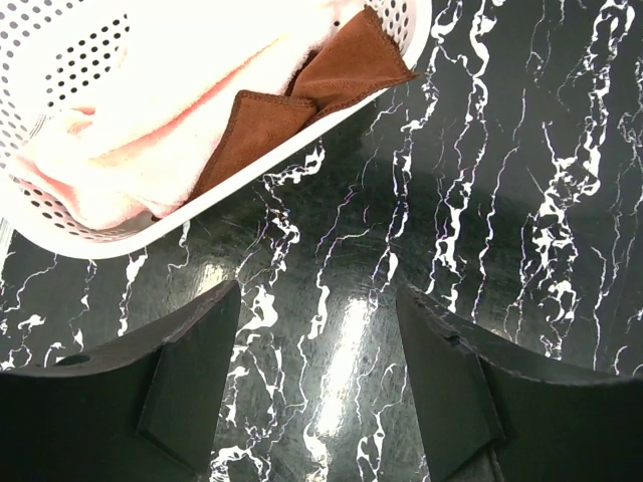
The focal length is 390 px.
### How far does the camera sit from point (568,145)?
0.399m.

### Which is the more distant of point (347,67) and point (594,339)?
Point (594,339).

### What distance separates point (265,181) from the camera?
0.370m.

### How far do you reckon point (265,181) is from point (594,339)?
0.372m.

